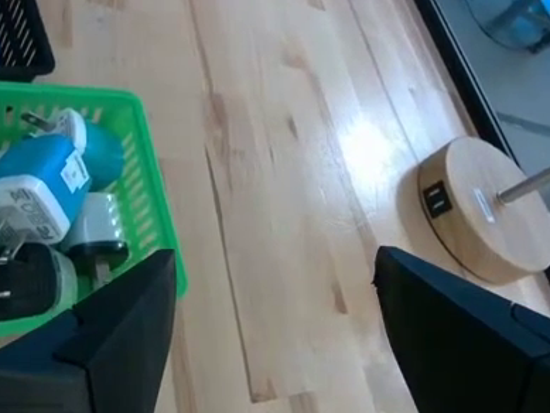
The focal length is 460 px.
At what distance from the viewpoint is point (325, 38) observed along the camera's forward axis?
0.47 meters

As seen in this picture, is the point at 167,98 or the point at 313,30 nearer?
the point at 167,98

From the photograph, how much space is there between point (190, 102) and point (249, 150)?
5.6cm

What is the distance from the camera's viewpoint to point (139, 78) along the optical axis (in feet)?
1.04

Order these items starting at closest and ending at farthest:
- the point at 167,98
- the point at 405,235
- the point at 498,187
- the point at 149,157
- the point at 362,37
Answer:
the point at 149,157
the point at 167,98
the point at 405,235
the point at 498,187
the point at 362,37

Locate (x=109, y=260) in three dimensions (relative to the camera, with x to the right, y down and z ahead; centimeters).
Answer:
(-8.1, 2.6, 22.1)

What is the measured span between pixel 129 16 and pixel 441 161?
11.49 inches

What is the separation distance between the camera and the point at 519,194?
1.396ft

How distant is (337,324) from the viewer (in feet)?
1.03

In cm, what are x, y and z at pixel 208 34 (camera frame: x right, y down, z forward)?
(-5.6, -14.3, 37.7)

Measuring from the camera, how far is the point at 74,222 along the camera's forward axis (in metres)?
0.21

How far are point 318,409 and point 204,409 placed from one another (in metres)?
0.07

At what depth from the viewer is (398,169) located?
1.414ft

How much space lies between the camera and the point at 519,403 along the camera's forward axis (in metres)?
0.06

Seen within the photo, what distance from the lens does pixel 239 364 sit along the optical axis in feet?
0.86

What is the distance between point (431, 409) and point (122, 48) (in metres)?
0.31

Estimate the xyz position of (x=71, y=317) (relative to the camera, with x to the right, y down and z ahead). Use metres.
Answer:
(-0.031, 0.017, 0.069)

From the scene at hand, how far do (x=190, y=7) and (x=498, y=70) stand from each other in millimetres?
3121

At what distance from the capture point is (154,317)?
85 millimetres

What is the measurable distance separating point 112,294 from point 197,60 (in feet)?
1.01

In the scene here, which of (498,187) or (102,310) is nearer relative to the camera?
(102,310)

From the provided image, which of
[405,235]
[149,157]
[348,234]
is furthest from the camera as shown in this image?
[405,235]

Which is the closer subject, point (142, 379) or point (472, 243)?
point (142, 379)
